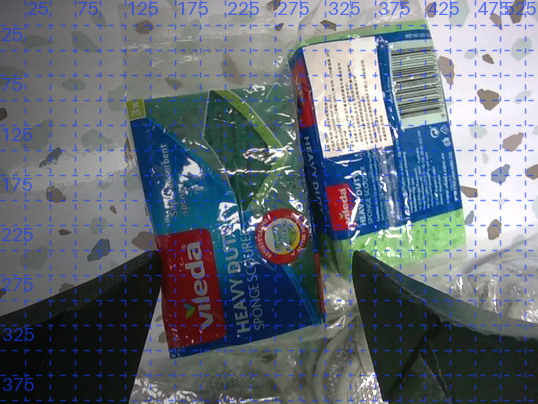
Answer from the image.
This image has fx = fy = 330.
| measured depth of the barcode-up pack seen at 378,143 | 15.1 centimeters. |
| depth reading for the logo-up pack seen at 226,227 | 14.4 centimeters. |
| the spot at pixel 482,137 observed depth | 23.9 centimeters. |
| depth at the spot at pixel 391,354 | 10.3 centimeters. |
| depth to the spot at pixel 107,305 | 9.8 centimeters. |
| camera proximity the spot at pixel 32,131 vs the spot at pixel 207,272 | The spot at pixel 207,272. |
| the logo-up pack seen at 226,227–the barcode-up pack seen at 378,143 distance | 7.9 centimeters. |
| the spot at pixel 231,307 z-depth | 14.7 centimeters. |
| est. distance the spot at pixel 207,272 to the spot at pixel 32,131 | 13.3 centimeters. |
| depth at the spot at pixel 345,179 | 15.0 centimeters. |
